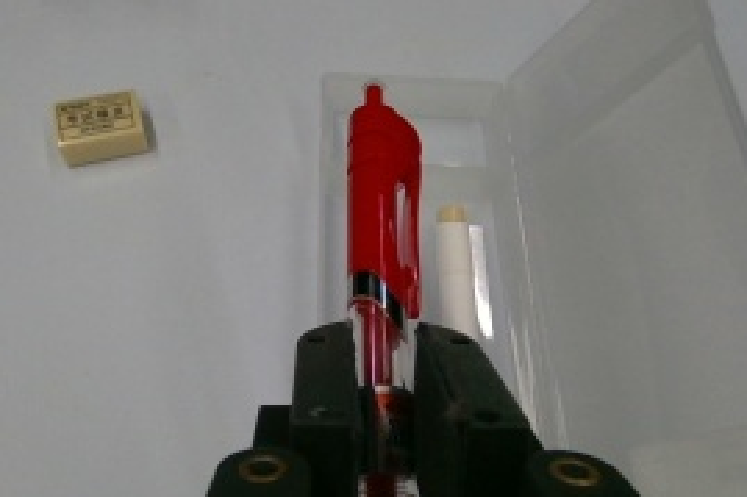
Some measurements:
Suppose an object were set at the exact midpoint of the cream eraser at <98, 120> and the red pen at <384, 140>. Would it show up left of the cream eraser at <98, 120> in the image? no
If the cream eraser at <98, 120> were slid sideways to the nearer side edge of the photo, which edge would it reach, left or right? left
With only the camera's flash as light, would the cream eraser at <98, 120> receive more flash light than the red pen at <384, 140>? no
